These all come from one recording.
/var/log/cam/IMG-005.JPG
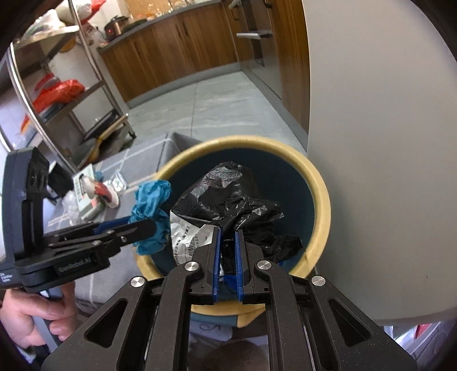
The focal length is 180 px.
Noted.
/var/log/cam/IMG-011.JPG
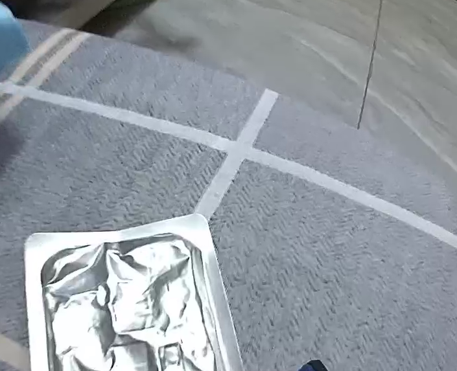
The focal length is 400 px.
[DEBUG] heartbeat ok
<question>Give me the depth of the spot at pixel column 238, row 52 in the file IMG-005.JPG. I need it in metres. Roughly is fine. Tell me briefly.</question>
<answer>Around 1.17 meters.</answer>
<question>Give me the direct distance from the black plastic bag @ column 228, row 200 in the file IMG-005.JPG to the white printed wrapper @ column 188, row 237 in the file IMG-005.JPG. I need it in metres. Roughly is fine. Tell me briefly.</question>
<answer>Roughly 0.05 meters.</answer>
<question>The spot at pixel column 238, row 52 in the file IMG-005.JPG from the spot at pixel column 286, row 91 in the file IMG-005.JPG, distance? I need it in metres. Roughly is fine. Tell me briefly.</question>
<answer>Roughly 1.04 meters.</answer>
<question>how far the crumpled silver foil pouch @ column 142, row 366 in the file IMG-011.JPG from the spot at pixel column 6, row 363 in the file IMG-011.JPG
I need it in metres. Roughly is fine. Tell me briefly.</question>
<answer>About 0.05 meters apart.</answer>
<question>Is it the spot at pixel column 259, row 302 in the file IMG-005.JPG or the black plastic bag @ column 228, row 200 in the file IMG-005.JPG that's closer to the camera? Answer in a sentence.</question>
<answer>The nearer one is the spot at pixel column 259, row 302 in the file IMG-005.JPG.</answer>
